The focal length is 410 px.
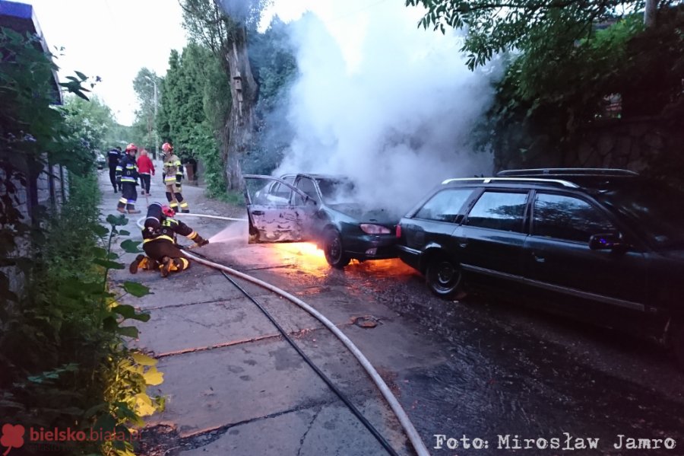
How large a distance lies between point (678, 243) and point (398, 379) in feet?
8.47

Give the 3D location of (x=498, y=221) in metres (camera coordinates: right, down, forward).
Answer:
(1.76, -0.07, 4.59)

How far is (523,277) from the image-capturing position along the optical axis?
423 centimetres

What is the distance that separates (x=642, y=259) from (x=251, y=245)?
6885 millimetres

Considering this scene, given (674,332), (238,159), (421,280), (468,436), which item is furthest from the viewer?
(238,159)

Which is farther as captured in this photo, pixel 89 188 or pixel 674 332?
pixel 89 188

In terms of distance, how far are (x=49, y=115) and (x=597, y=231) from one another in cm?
414

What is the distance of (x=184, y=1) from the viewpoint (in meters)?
13.9

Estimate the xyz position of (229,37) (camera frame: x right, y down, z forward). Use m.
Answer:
(-3.94, -6.64, 14.27)

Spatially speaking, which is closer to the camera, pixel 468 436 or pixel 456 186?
pixel 468 436

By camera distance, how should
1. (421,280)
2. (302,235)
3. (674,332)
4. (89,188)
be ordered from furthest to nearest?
(89,188)
(302,235)
(421,280)
(674,332)

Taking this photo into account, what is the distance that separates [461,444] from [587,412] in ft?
3.43

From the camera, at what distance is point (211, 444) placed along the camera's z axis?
2590 millimetres

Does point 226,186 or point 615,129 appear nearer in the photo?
point 615,129

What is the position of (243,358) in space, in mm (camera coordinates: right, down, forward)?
(-891, 1184, 3701)

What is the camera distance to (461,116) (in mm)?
8266

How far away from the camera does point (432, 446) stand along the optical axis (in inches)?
103

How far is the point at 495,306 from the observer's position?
513 cm

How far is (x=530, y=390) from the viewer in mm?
3268

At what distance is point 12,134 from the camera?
1977 millimetres

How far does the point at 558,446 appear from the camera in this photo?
2.63 m

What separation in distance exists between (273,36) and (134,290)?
14218 mm

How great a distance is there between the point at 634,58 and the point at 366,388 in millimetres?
5937
